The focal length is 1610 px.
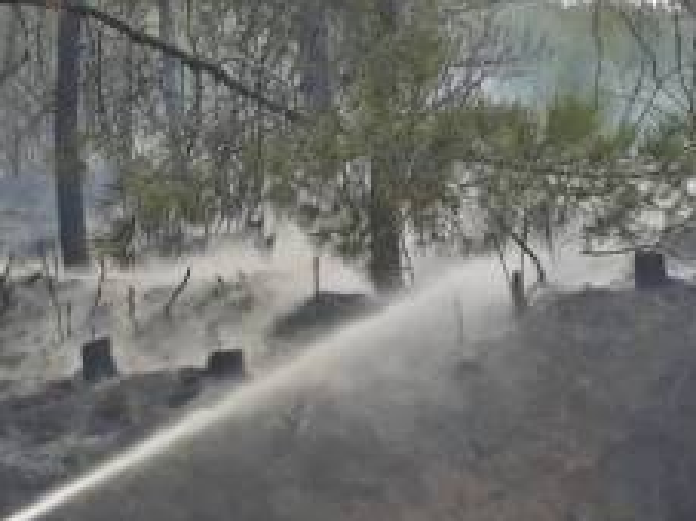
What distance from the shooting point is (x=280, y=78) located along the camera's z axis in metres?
8.82

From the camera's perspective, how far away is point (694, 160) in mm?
7715

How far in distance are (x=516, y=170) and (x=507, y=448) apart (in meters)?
2.00

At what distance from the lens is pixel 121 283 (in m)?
13.5

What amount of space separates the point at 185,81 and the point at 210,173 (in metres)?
2.22

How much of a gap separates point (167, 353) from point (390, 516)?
3.53m

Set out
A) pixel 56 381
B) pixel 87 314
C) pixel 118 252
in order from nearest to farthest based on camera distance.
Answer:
pixel 118 252, pixel 56 381, pixel 87 314

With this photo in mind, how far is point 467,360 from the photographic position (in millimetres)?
9620

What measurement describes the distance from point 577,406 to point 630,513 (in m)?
0.77

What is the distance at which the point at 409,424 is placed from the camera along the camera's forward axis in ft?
30.2

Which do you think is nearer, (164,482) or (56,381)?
(164,482)

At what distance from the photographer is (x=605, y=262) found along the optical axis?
1113cm

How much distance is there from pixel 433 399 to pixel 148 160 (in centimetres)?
230

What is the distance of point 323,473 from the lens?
8826 millimetres

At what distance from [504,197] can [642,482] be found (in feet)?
6.98

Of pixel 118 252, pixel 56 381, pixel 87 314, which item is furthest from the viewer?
pixel 87 314

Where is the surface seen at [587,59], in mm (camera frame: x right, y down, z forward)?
(4752, -4006, 32647)

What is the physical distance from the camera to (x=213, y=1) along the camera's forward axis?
8911 millimetres

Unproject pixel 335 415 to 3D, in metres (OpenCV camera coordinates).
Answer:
(-0.07, 0.89, 9.21)

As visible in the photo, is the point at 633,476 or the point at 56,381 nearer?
the point at 633,476

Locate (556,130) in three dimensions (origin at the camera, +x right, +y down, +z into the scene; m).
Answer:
(0.98, -0.62, 7.74)

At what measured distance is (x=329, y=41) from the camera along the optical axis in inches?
339
